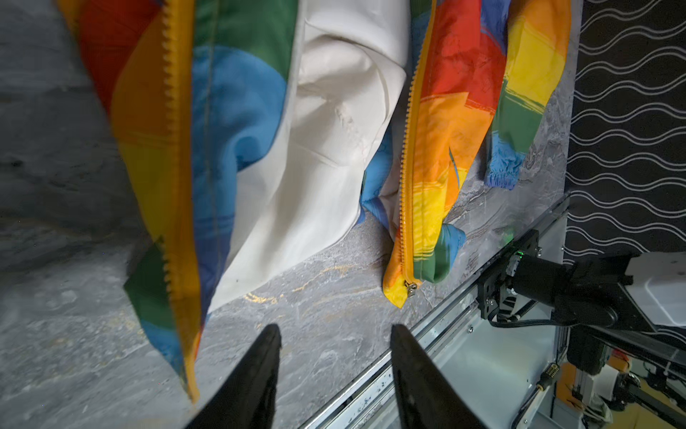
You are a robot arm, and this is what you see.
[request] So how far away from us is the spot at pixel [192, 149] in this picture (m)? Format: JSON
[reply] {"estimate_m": 0.089}
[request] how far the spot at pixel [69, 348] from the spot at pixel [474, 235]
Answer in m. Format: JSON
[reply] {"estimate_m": 0.394}
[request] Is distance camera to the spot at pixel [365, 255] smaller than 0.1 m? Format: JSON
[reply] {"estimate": false}
